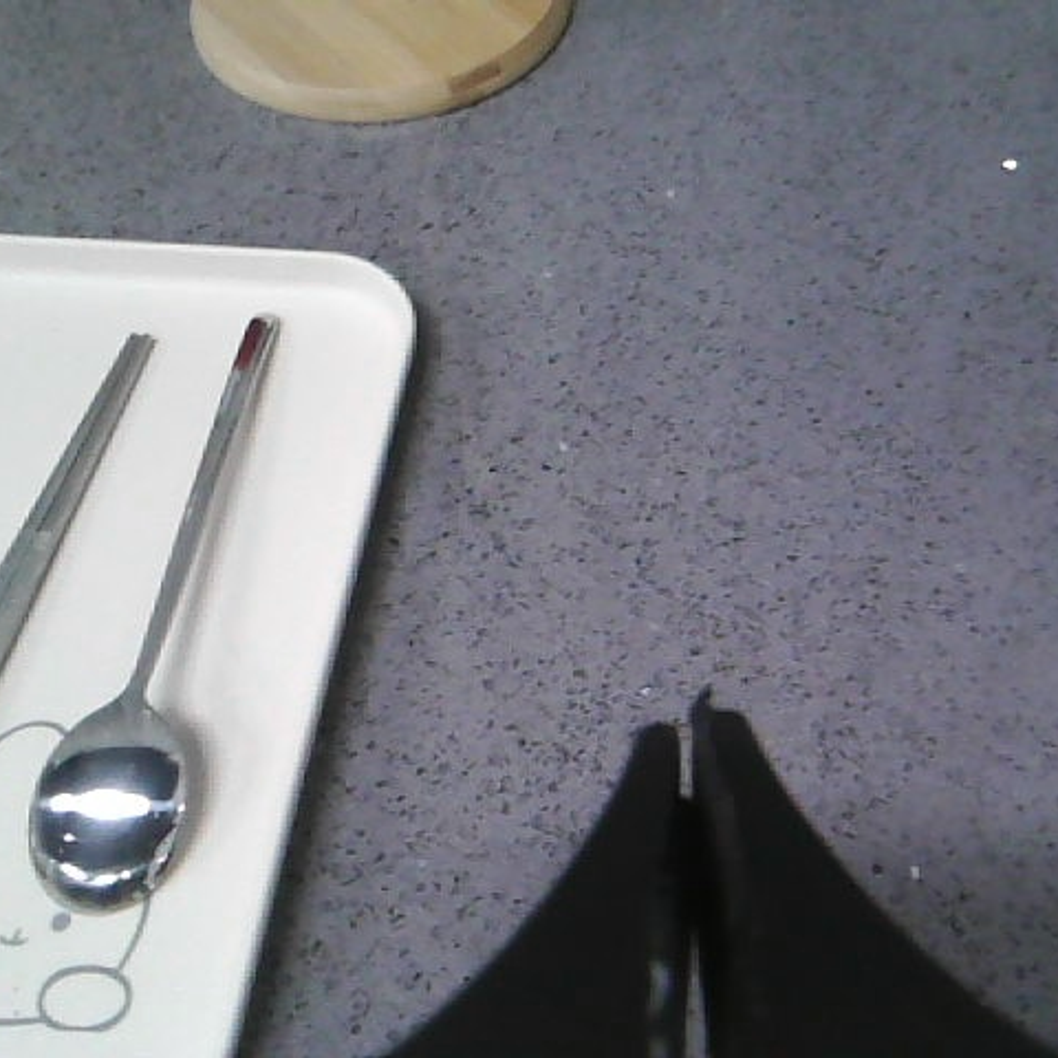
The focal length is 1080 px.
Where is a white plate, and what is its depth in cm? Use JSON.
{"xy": [148, 979], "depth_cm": 24.8}
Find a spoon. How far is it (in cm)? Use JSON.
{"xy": [111, 794], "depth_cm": 25.9}
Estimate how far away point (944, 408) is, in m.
0.34
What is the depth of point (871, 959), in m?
0.07
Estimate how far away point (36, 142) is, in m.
0.41
